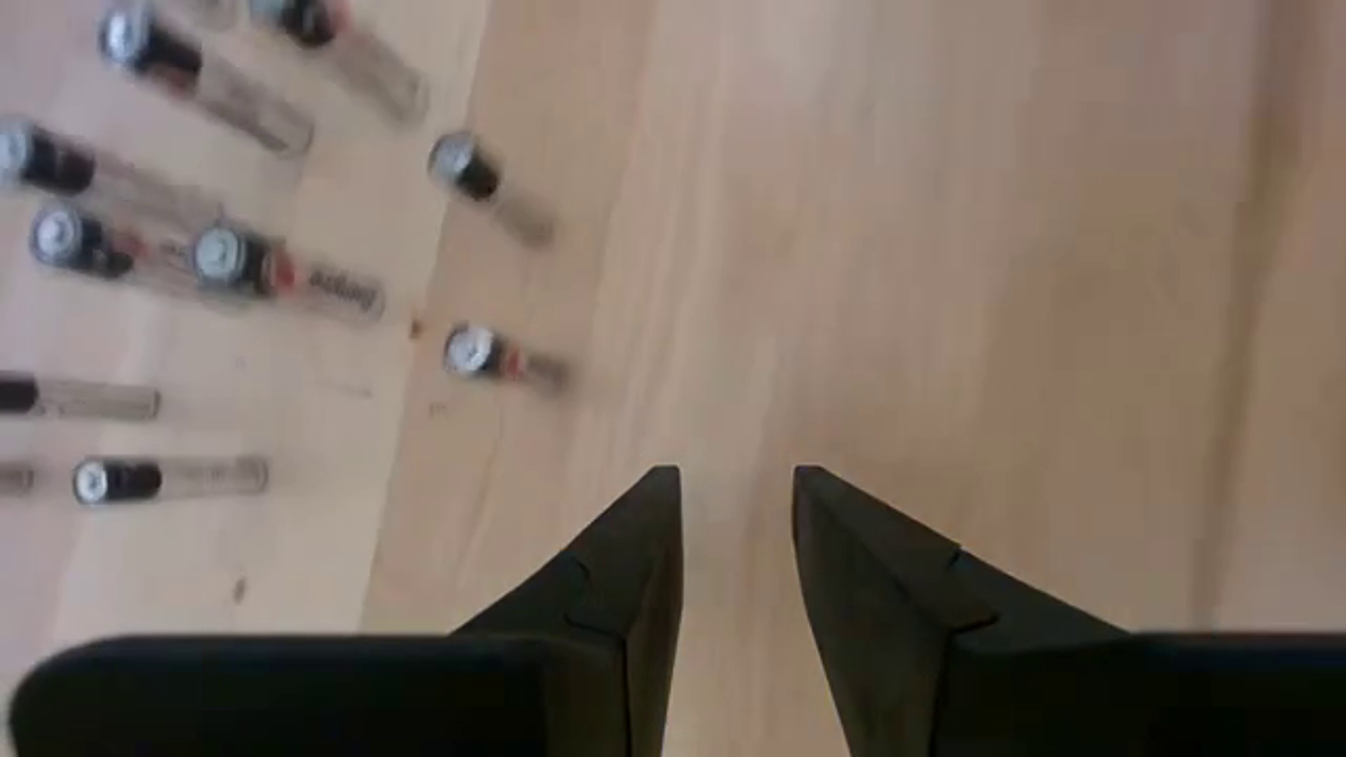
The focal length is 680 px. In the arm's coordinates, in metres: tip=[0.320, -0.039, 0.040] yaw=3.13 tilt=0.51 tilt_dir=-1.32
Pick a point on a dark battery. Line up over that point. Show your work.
Dark battery: pixel (45, 165)
Going straight down, the gripper lands at: (754, 497)
Gap right in the image ≈ -0.154 m
Gap up in the image ≈ 0.074 m
Image right, in the arm's axes = (cos(yaw), sin(yaw)) = (cos(3.13), sin(3.13)) = (-1.000, 0.012)
Image up, in the arm's axes = (-sin(yaw), cos(yaw)) = (-0.012, -1.000)
Move = gap right · image right + gap up · image up = -0.154 · (-1.000, 0.012) + 0.074 · (-0.012, -1.000) = (0.153, -0.076) m
Target = tip + move = (0.320, -0.039) + (0.153, -0.076) = (0.473, -0.115) m
Length of the move = √(0.153² + (-0.076)²) = 0.171 m
Lined up before the move (within 0.02 m)? 0.171 ≥ 0.02, so no
